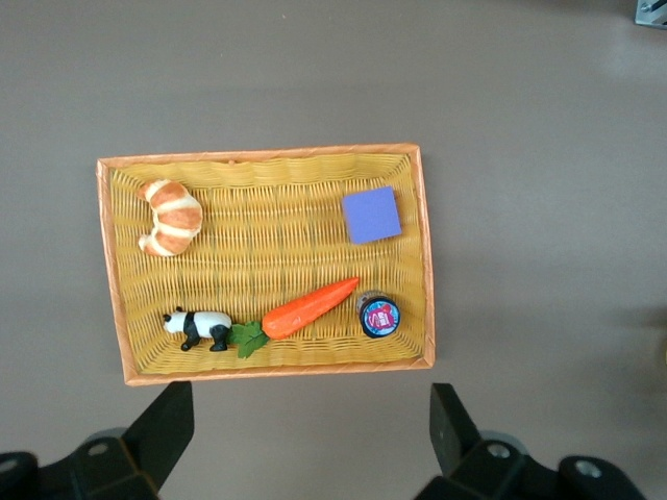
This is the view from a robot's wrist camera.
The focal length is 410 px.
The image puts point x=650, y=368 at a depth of 582 mm.
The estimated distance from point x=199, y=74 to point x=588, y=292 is 620 mm.
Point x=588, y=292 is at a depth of 572 mm.
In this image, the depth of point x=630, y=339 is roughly 579 mm.
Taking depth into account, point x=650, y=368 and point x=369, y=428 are 419 mm apart.
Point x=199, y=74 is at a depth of 538 mm.
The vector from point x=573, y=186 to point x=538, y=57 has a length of 185 mm.
